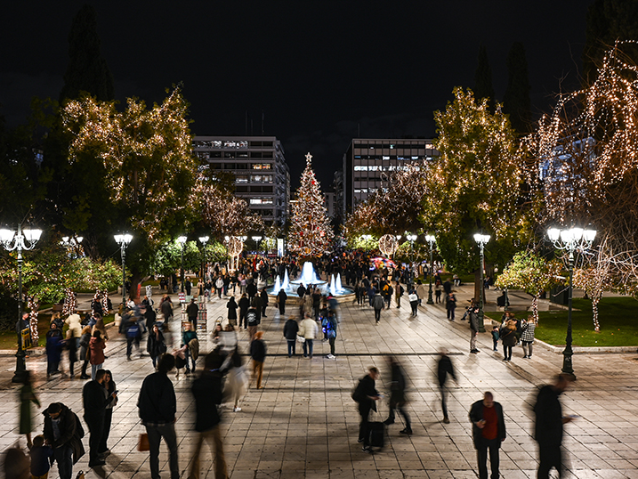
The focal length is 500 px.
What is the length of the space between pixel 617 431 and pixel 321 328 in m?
11.6

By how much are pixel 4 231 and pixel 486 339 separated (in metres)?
17.3

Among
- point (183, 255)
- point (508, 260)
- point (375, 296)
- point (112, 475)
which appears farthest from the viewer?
point (183, 255)

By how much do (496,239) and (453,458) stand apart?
2120 cm

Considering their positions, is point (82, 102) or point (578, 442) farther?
point (82, 102)

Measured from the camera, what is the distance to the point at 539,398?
7081 mm

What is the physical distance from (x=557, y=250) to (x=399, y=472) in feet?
62.6

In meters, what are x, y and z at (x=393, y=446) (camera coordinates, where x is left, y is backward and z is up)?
(-1.36, -9.03, -3.76)

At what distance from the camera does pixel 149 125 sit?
104ft

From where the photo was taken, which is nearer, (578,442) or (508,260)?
(578,442)

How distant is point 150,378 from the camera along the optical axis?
7.15 m

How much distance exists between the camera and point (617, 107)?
58.3ft

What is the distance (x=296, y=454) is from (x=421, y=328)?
560 inches

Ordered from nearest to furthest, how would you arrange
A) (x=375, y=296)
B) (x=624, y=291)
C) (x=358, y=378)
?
(x=358, y=378), (x=624, y=291), (x=375, y=296)

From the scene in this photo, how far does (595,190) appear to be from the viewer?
1778cm

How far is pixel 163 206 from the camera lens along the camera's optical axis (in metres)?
32.4

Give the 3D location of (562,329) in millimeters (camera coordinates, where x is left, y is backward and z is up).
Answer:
(-10335, -20736, -3831)

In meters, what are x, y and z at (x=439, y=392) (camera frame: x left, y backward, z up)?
(-3.02, -12.43, -3.84)

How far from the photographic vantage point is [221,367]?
9.02 meters

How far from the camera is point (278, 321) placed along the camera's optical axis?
961 inches

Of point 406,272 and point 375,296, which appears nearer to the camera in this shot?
point 375,296

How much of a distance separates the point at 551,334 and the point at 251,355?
43.3 ft

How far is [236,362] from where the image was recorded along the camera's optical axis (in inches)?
402
